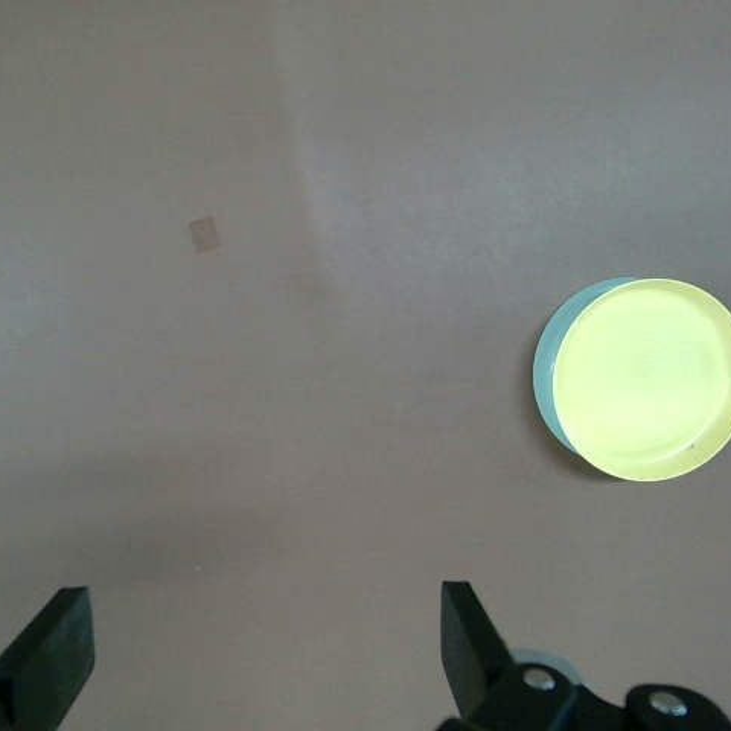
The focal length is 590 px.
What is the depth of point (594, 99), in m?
0.54
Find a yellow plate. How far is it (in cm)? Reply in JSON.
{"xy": [652, 381], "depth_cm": 55.3}
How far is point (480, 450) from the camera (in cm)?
56.8
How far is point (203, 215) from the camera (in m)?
0.55
